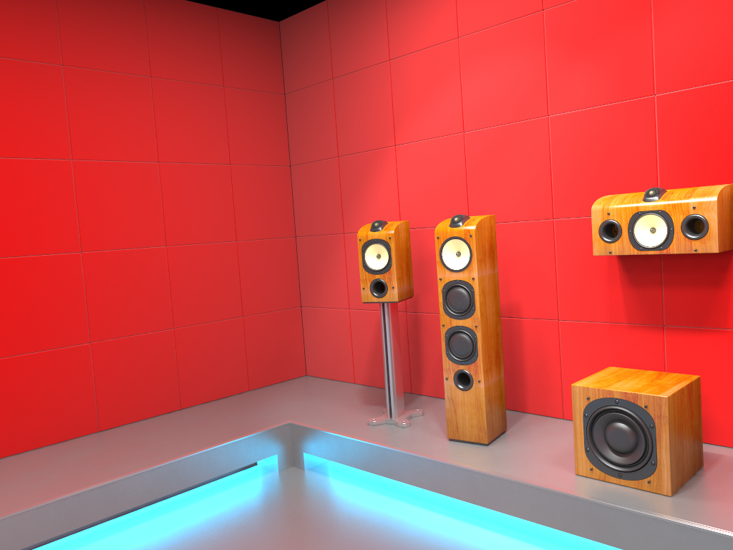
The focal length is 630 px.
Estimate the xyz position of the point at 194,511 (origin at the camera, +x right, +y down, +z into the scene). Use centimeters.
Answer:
(-81, 111, 299)

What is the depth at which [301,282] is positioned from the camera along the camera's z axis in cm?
452

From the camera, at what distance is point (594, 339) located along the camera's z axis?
119 inches

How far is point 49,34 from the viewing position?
3344mm

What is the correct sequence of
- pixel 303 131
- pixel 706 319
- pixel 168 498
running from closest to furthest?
1. pixel 706 319
2. pixel 168 498
3. pixel 303 131

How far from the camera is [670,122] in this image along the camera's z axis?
269cm

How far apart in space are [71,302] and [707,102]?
3.21 metres

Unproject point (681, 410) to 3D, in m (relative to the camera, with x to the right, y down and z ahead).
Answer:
(1.14, 0.49, 2.30)

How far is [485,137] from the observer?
3.34 meters

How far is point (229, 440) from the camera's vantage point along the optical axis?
10.5ft

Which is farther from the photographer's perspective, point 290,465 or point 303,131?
point 303,131

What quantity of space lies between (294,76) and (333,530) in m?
2.98

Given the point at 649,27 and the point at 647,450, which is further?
the point at 649,27

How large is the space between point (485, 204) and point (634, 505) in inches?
66.5

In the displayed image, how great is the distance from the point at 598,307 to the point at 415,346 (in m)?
1.18

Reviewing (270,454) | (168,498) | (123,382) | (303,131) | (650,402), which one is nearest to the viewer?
(650,402)

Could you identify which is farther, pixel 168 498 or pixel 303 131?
pixel 303 131

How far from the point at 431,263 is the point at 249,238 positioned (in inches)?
51.1

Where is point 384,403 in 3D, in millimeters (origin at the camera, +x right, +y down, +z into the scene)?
(106, 749, 3700)

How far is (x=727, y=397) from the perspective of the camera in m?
2.64

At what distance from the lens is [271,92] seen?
4371mm

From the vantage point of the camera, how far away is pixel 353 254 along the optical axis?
13.5ft

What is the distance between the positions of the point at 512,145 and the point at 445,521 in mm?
1834
